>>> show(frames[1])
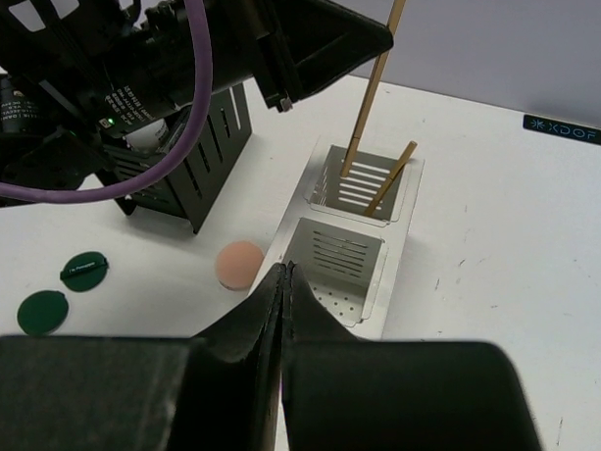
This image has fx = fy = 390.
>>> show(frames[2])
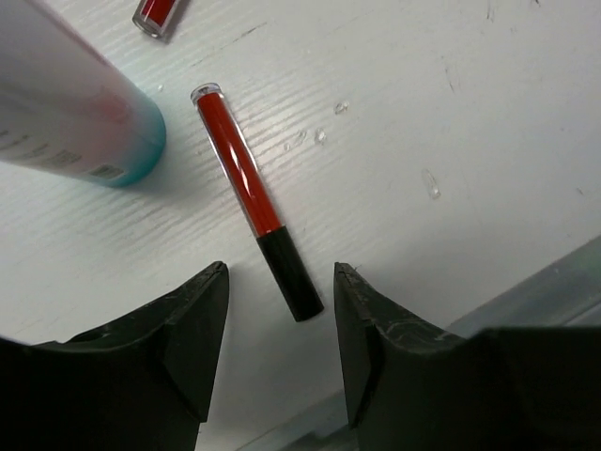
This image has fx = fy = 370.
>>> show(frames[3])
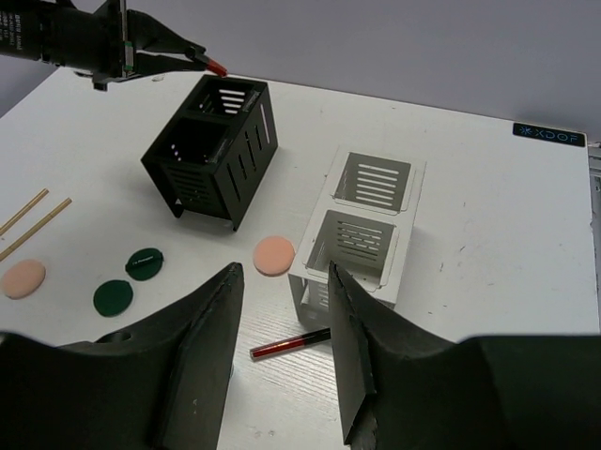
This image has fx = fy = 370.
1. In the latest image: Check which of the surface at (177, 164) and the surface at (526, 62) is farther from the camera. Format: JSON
{"estimate": "surface at (526, 62)"}
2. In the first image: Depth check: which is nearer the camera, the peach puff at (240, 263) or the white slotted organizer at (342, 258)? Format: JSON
{"estimate": "white slotted organizer"}
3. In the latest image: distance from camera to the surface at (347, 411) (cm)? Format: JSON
{"estimate_cm": 9.5}
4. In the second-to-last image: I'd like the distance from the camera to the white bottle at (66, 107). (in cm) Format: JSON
{"estimate_cm": 9.3}
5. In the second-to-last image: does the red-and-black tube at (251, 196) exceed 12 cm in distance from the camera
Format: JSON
{"estimate": true}
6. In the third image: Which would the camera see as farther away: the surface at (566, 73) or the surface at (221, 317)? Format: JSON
{"estimate": "surface at (566, 73)"}
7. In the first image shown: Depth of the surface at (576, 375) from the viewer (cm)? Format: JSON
{"estimate_cm": 37.5}
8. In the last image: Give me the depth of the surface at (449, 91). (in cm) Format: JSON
{"estimate_cm": 63.8}
